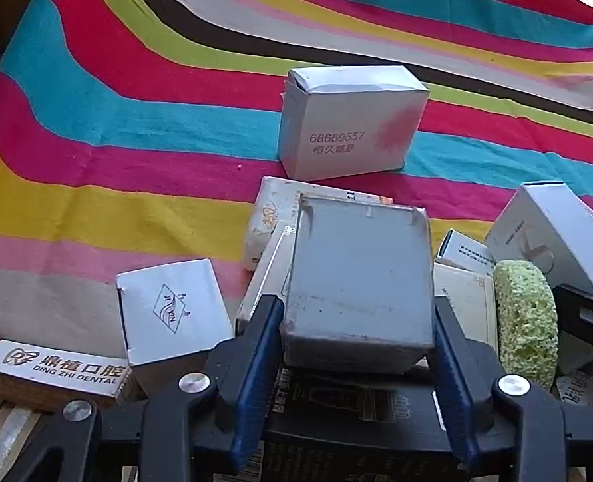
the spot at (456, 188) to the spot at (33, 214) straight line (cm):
28
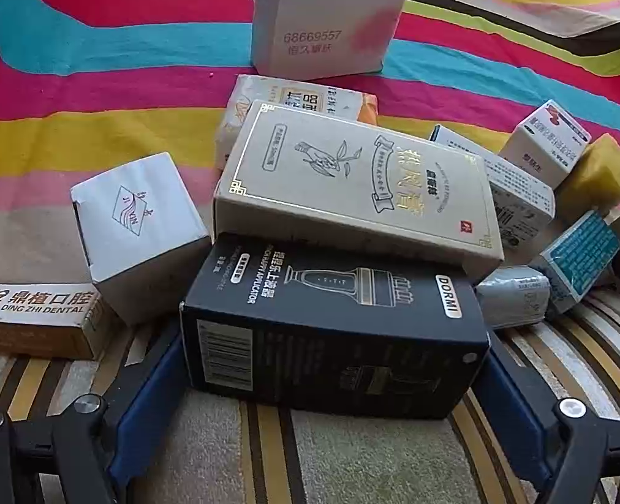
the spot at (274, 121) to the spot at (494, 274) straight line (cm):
10
